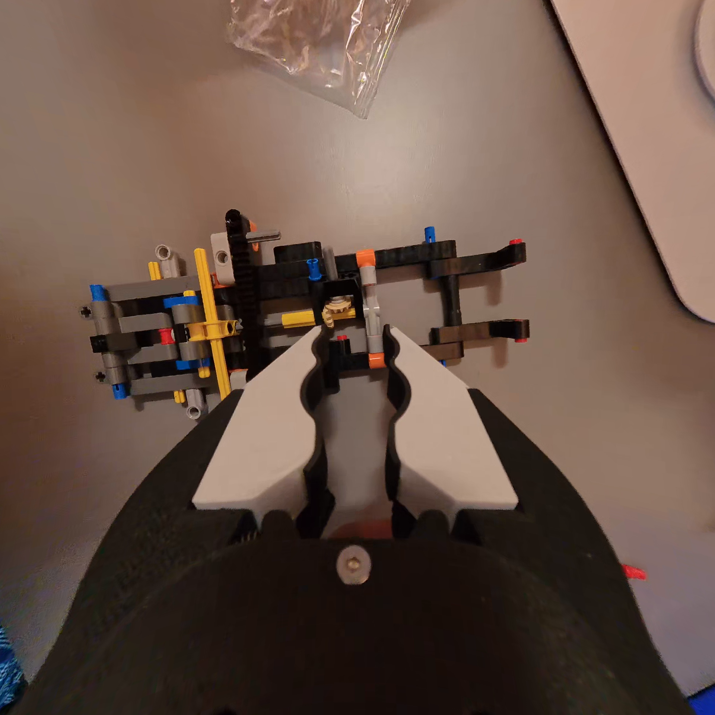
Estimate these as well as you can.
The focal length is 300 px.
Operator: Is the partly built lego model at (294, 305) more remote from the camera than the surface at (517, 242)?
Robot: yes
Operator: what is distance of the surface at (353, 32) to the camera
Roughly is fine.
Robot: roughly 15 centimetres
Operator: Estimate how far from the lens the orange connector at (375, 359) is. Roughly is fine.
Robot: roughly 14 centimetres
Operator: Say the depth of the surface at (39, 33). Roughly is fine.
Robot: roughly 15 centimetres
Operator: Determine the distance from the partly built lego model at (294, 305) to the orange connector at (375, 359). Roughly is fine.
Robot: roughly 5 centimetres
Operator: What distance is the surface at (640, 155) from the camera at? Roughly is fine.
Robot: roughly 14 centimetres
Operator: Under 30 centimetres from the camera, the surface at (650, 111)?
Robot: yes
